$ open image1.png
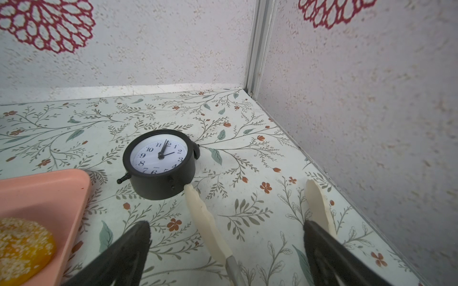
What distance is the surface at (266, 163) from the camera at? 26.6 cm
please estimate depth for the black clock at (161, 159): 21.4 cm
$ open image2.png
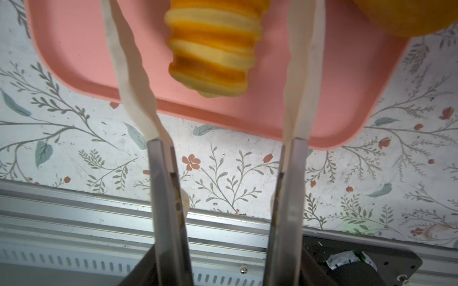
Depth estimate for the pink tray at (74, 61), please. 12.9 cm
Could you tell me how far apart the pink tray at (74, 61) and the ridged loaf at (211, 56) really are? 12.2 cm
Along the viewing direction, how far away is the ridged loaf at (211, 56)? 8.9 cm
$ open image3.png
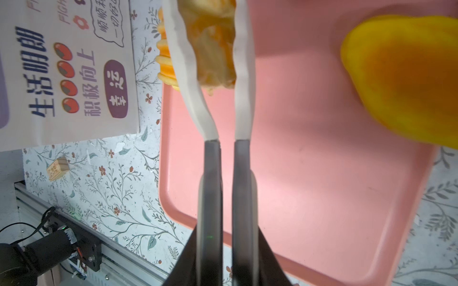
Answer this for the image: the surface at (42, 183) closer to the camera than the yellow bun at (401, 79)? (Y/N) N
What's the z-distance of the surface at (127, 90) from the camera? 23.3 cm
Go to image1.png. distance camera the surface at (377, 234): 19.3 cm
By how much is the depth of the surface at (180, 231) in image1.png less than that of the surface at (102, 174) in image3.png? 13.1 cm
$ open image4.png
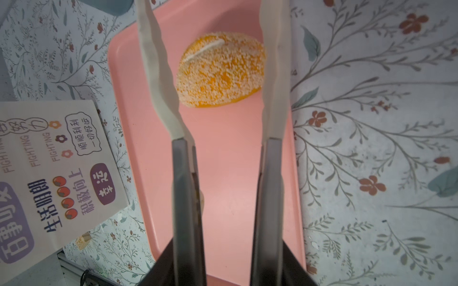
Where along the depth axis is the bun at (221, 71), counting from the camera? 13.8 cm
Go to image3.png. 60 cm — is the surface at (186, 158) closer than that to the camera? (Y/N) Y
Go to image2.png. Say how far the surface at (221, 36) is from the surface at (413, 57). 16.8 cm
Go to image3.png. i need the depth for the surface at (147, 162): 25.8 cm
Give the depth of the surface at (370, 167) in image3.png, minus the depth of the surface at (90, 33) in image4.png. -14.4 cm
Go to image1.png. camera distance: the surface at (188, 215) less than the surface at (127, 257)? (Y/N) N
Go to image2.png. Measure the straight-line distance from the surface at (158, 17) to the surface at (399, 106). 22.2 cm
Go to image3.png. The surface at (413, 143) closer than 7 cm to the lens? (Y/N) N
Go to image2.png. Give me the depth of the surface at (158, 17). 12.0 cm
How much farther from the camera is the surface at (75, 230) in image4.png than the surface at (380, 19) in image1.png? 3.5 cm
